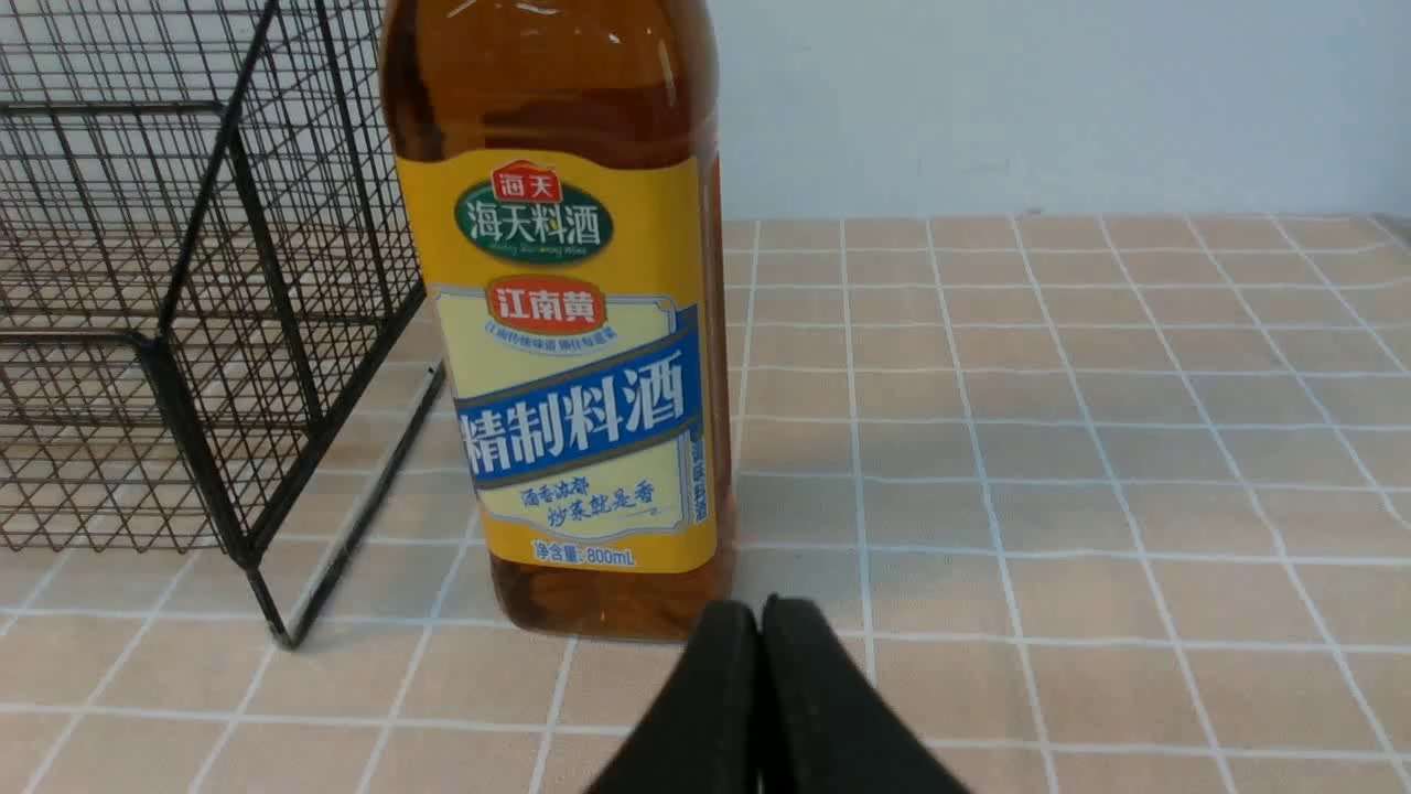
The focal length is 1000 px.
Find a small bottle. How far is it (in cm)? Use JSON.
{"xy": [546, 92], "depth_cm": 22.5}
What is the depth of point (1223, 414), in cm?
42.7
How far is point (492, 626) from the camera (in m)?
0.336
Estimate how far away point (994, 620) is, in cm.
33.3
